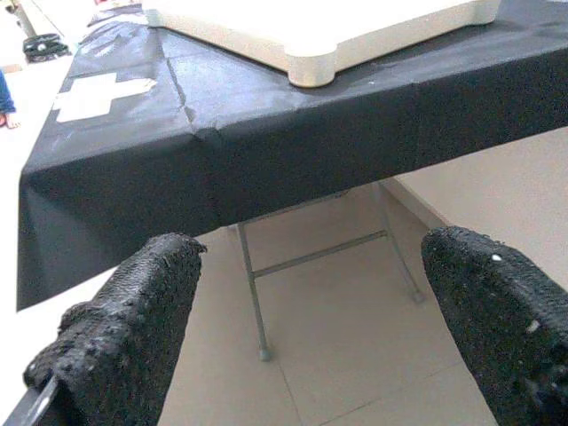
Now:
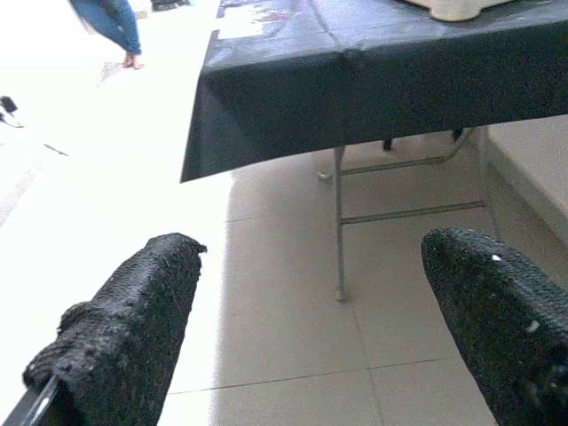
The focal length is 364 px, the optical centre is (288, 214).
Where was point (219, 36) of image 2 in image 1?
[59, 118]
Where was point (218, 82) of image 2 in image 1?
[48, 183]
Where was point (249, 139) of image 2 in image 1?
[104, 240]
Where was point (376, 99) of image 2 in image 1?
[245, 177]
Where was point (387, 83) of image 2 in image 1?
[253, 160]
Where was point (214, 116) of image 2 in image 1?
[51, 222]
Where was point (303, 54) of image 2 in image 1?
[151, 140]
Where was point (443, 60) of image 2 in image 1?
[306, 131]
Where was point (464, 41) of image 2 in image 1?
[323, 111]
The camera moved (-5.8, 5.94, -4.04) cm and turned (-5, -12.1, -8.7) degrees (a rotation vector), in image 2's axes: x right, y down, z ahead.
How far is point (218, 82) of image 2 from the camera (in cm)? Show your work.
Same point in image 1: (48, 183)
Lens distortion: small
Without the rotation = (48, 183) rotated by (5, 12.1, 8.7) degrees = (152, 128)
Parallax in x = 152 − 218 = -66 px
Pixels from centre = 152 − 288 = -136 px
Depth = (focal length × move right − pixels from centre × move ahead) ÷ parallax = (364 × (-5.8) − (-136) × (-4.04)) ÷ (-66) = (-2111.2 − 549.44) ÷ (-66) = -2660.64 ÷ (-66) = 40.3 cm
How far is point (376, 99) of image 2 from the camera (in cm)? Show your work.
Same point in image 1: (245, 177)
Lens distortion: small
Without the rotation = (245, 177) rotated by (5, 12.1, 8.7) degrees = (330, 144)
Parallax in x = 330 − 376 = -46 px
Pixels from centre = 330 − 288 = 42 px
Depth = (focal length × move right − pixels from centre × move ahead) ÷ parallax = (364 × (-5.8) − 42 × (-4.04)) ÷ (-46) = (-2111.2 − (-169.68)) ÷ (-46) = -1941.52 ÷ (-46) = 42.2 cm
